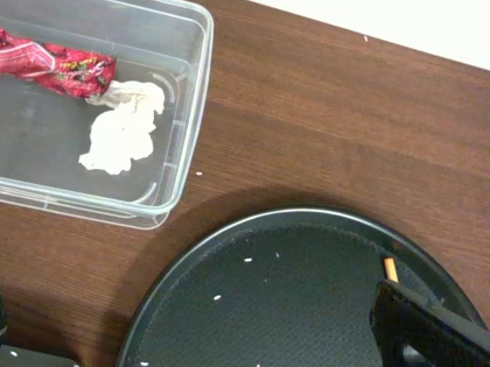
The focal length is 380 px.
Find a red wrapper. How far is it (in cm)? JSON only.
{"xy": [75, 72], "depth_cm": 38.0}
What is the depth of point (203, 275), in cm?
36.0
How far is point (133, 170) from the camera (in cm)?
38.2
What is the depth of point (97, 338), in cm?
33.7
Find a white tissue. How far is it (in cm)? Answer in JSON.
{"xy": [124, 126], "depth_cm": 36.2}
